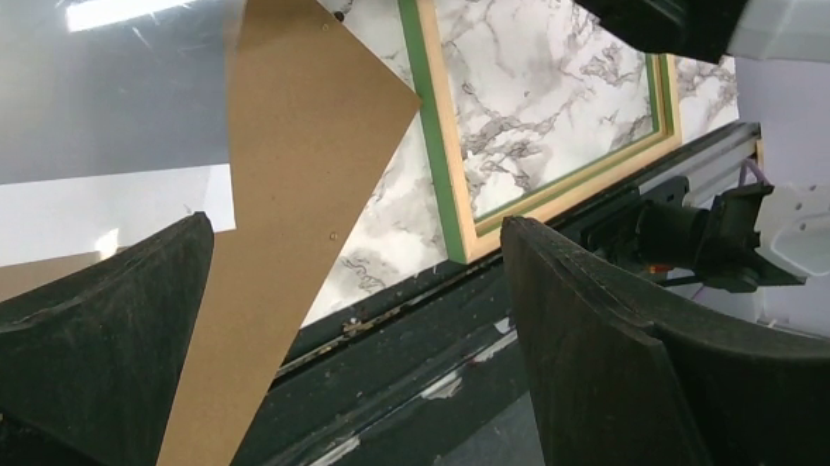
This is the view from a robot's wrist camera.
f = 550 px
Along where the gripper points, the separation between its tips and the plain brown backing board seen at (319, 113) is 6.5 inches.
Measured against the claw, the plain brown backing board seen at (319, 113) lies left.
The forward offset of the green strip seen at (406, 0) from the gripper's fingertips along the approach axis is 9.7 inches.
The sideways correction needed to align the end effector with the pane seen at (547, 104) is 5.9 inches right.
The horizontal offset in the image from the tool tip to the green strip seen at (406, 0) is 0.9 inches right.
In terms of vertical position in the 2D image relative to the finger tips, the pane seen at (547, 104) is further up.
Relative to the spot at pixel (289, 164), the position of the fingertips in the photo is lower.
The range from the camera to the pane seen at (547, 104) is 19.1 inches.
